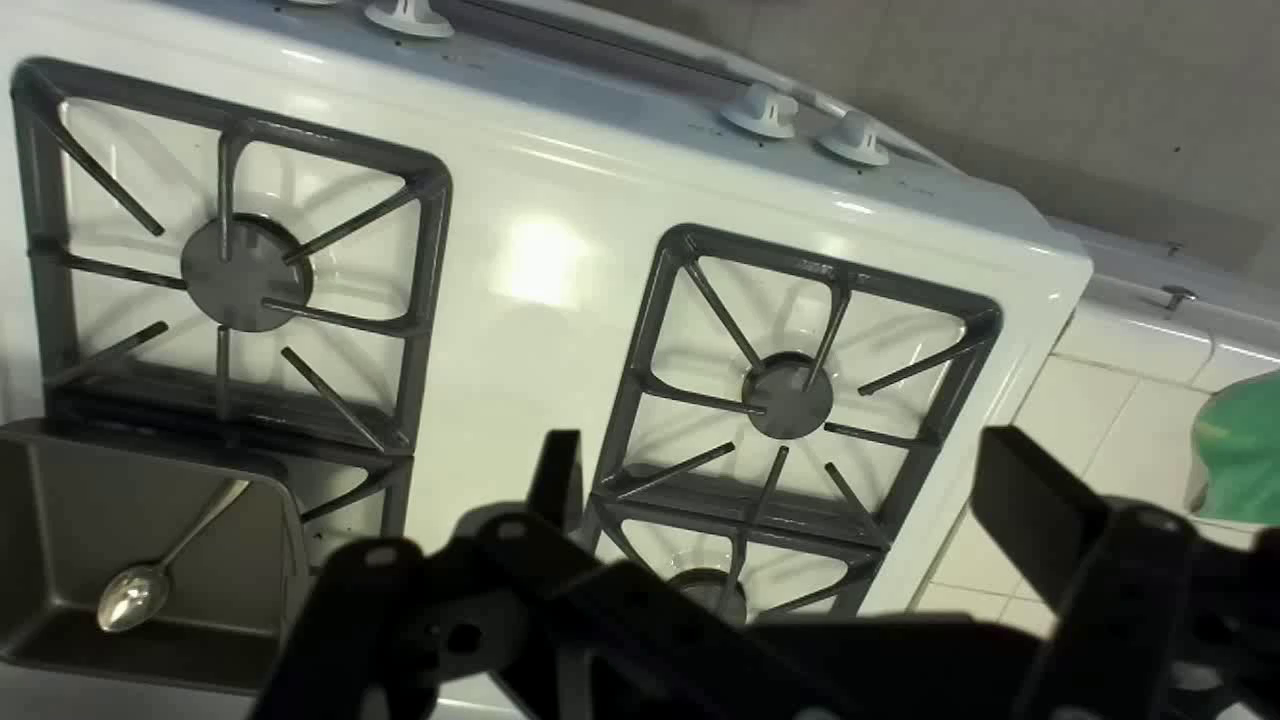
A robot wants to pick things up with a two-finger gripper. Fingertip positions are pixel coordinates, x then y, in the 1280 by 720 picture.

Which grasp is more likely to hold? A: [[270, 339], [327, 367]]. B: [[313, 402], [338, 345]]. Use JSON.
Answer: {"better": "B", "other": "finger_hits_object"}

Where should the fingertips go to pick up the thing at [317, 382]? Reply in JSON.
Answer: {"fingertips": [[305, 387], [347, 362]]}

